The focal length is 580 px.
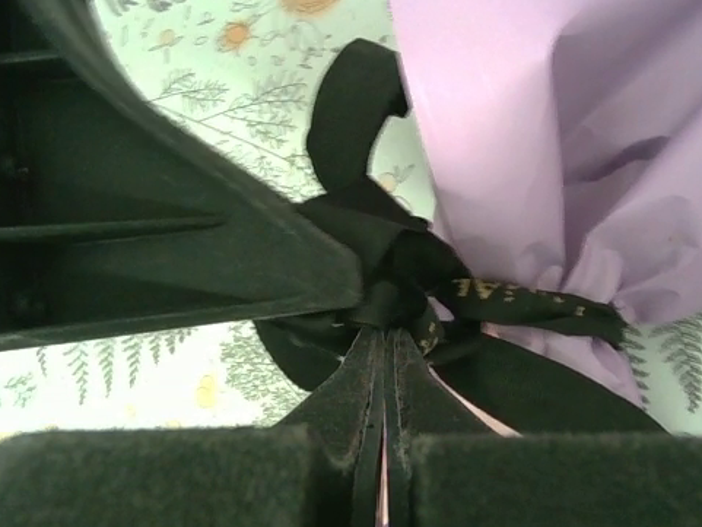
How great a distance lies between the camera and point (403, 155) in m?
0.266

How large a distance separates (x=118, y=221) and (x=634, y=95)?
0.495 feet

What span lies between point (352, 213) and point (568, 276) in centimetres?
7.9

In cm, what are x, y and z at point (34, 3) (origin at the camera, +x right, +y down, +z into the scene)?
(-6.6, -5.5, 12.6)

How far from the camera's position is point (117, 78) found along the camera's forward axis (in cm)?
13.3

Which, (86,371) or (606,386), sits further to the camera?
(86,371)

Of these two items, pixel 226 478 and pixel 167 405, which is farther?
pixel 167 405

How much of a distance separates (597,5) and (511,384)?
114mm

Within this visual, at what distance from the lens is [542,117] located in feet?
0.488

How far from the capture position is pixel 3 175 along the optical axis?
0.426 feet

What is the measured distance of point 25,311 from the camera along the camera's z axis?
0.130m

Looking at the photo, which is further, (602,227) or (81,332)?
(602,227)

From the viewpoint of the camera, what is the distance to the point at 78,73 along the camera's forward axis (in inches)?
5.30

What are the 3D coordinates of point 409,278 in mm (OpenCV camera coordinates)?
(17, 4, 160)

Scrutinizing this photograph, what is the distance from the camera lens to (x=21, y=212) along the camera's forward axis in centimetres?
13.4

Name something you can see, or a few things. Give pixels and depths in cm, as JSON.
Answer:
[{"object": "ribbon", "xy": [526, 301], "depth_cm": 17.7}, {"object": "paper", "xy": [626, 94], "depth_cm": 17.1}, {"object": "knot", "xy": [391, 324], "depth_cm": 14.5}]

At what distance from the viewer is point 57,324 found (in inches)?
5.31

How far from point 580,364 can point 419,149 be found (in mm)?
122
